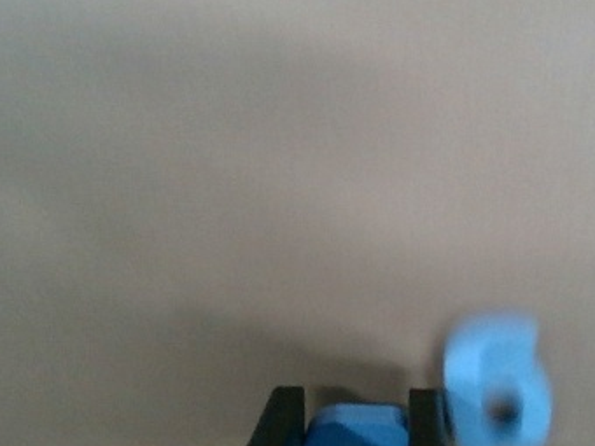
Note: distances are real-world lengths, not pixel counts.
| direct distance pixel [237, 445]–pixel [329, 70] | 0.096m. |
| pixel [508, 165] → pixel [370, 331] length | 0.052m. |
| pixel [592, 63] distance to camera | 0.143m. |
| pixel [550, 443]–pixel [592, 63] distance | 0.093m. |
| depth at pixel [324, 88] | 0.155m. |
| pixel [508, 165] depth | 0.151m. |
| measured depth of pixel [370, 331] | 0.165m. |
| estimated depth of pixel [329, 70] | 0.154m. |
